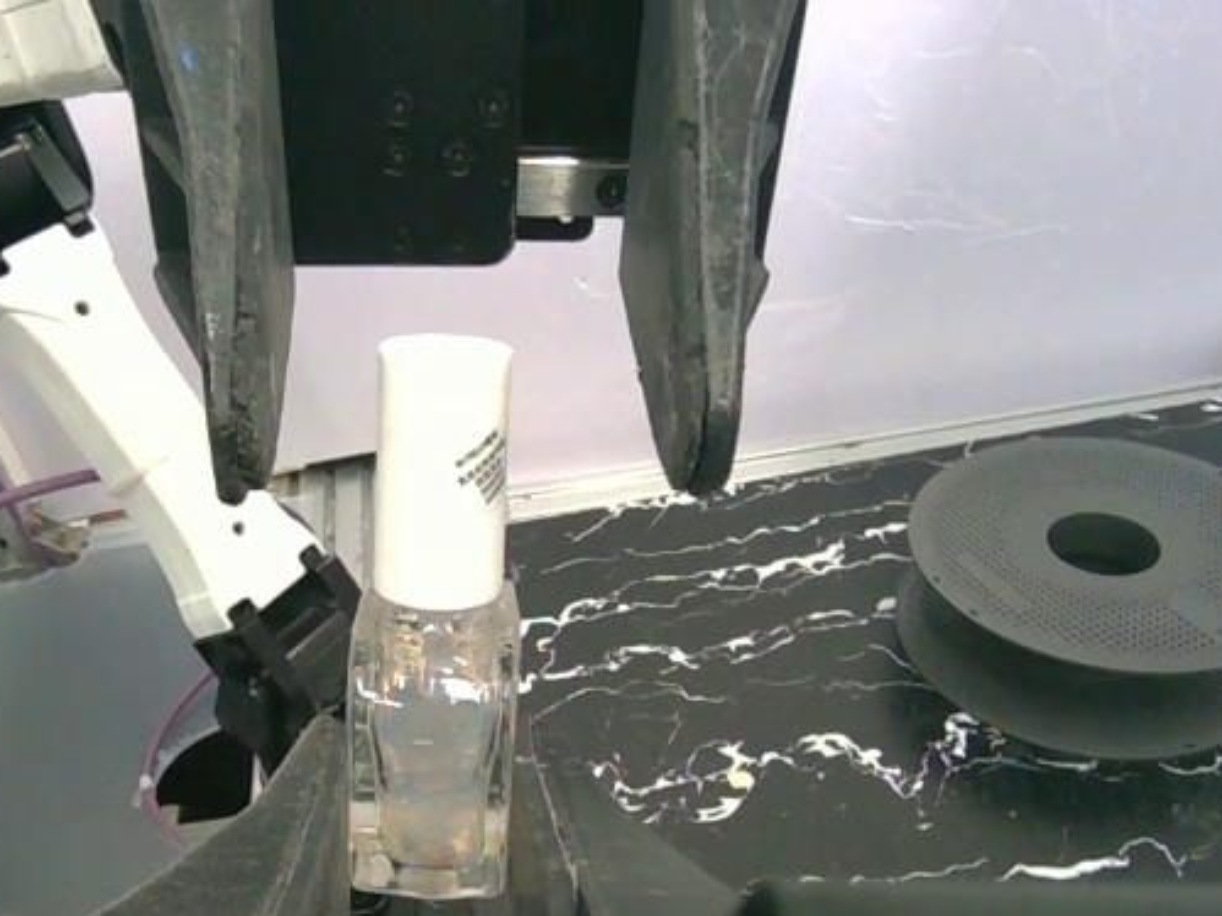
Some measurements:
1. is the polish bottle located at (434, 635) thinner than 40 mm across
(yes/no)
yes
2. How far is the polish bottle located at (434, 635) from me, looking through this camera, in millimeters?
125 mm
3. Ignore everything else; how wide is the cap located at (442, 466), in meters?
0.015 m
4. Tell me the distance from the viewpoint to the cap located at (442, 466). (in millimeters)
119 mm
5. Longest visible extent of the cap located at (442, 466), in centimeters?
3.1 cm
